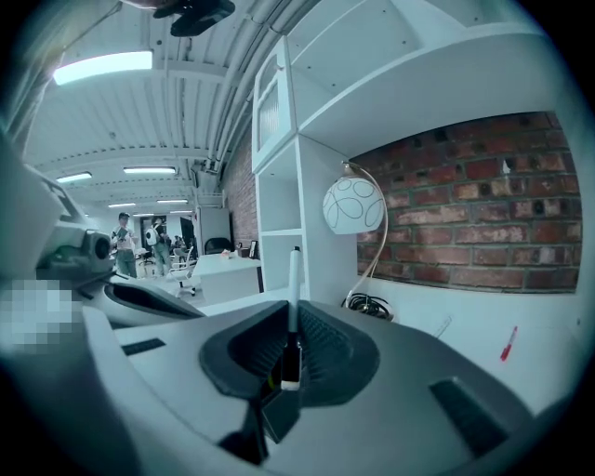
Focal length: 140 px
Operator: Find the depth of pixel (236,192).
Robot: 207.4 centimetres
